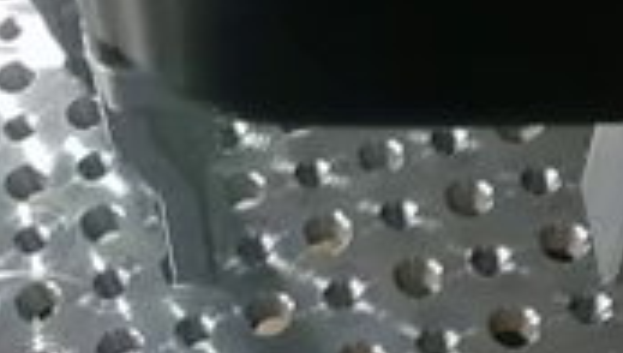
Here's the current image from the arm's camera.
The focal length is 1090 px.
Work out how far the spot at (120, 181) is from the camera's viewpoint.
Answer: Maybe 22.2 cm.
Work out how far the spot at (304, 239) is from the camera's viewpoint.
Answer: Maybe 21.1 cm.
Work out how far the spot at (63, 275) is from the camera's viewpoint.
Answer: Maybe 21.1 cm.
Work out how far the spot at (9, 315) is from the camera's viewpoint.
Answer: Maybe 20.8 cm.
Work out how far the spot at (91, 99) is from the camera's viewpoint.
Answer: Maybe 23.5 cm.
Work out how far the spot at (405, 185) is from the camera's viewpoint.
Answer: Maybe 21.5 cm.
